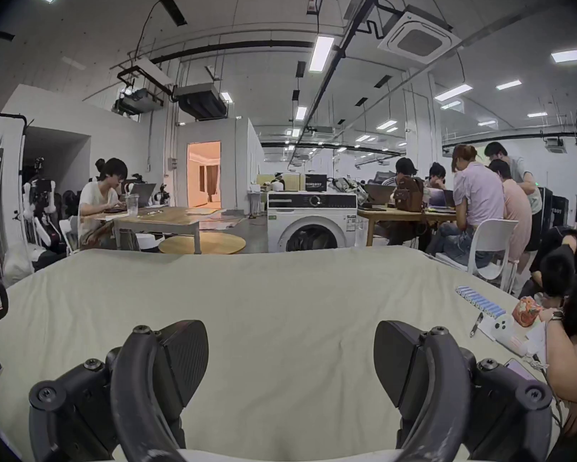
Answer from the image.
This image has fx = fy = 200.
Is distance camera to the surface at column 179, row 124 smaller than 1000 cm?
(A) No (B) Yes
(B) Yes
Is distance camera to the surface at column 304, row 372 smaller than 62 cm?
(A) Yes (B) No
(A) Yes
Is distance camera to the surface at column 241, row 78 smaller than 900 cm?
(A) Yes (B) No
(A) Yes
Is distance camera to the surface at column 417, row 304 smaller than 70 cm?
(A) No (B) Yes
(B) Yes
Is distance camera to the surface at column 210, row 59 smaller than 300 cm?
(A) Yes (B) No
(B) No
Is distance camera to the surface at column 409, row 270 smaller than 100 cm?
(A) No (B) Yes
(B) Yes
